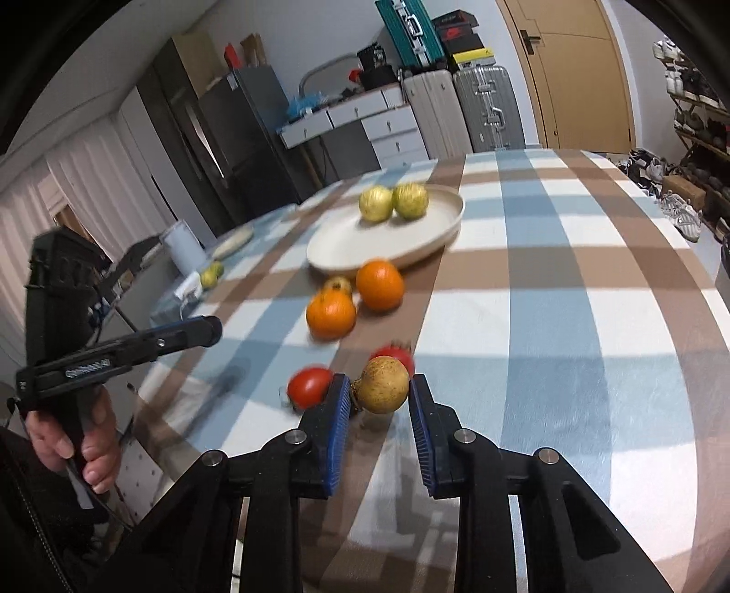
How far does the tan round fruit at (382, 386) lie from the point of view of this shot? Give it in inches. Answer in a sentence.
The tan round fruit at (382, 386) has a depth from the camera of 4.6 inches.
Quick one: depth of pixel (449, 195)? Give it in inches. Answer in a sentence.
In this image, the depth of pixel (449, 195) is roughly 12.9 inches.
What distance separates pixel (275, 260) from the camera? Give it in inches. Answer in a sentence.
The distance from the camera to pixel (275, 260) is 16.9 inches.
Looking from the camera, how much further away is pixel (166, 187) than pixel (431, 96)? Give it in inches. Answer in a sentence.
Behind pixel (431, 96), at a greater camera distance, sits pixel (166, 187), by 39.5 inches.
